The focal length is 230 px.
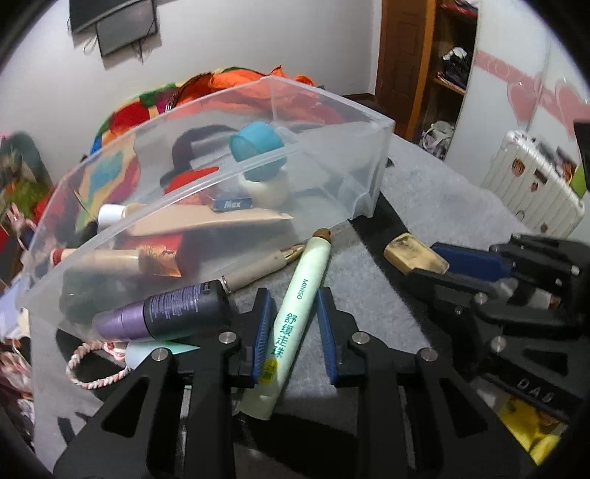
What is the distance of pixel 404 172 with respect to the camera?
189 mm

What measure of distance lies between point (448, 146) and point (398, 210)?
132.5cm

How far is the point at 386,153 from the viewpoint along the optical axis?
0.122 m

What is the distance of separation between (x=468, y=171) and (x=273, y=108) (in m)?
1.270

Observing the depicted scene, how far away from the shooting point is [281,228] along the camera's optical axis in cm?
12.8

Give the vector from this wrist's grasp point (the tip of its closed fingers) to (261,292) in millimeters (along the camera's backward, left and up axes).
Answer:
(19, 17, 7)

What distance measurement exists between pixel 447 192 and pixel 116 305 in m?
0.270

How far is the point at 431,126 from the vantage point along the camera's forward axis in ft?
3.855

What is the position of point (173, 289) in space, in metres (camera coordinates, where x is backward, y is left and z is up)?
(-0.114, 0.070, -0.030)

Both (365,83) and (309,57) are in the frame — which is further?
(365,83)

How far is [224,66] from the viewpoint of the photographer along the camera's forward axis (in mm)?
1241

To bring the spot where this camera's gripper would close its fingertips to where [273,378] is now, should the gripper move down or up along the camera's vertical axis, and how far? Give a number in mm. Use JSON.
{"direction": "down", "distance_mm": 30}

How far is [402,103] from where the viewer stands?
1713 millimetres

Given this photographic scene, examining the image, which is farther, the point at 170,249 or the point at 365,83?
the point at 365,83

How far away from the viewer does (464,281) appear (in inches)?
3.46

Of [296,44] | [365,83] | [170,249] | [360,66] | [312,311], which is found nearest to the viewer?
[170,249]

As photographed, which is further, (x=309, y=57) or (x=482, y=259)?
(x=309, y=57)

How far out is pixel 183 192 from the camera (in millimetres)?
80

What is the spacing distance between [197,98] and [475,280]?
576 mm

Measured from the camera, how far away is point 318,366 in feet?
0.329

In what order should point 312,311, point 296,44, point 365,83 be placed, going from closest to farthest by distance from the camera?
1. point 312,311
2. point 296,44
3. point 365,83

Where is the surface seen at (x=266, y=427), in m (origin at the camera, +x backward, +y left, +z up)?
(-0.080, 0.014, -0.092)

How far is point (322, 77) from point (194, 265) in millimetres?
2188

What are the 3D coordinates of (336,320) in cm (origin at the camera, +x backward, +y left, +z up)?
(-9.0, -1.7, -3.5)

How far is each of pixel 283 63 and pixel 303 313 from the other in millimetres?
1962

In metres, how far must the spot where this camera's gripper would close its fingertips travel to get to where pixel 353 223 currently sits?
0.069

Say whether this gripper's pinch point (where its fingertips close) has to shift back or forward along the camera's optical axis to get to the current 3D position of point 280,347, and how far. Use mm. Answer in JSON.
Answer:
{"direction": "back", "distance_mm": 33}
